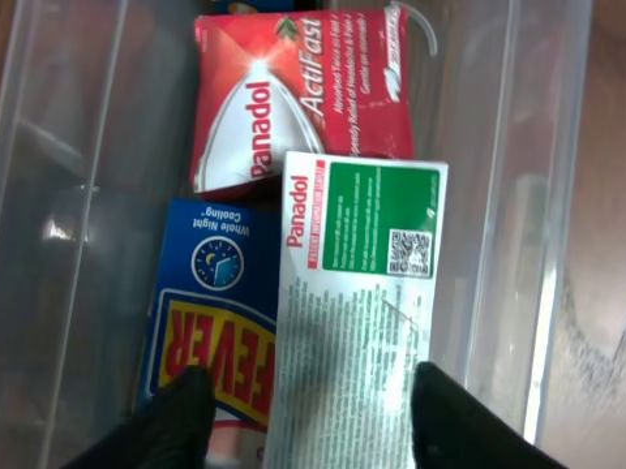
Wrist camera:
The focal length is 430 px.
In terms of distance to the camera, between pixel (603, 246) and the blue box at (201, 325) the larger belongs to pixel (603, 246).
The Euclidean distance from the blue box at (201, 325) to the red packet at (287, 106) measures 8.7 cm.
The camera's distance to the green box at (357, 300) comes out to 12.4 cm.
By my estimate, the red packet at (287, 106) is 15.2 cm from the camera.
The camera's distance to pixel (30, 240) comes out to 19.9 cm.
From the viewpoint of this photo, pixel (587, 317) is 18.4 cm away.
Pixel (530, 108) lies at roughly 19.2 cm from the camera.
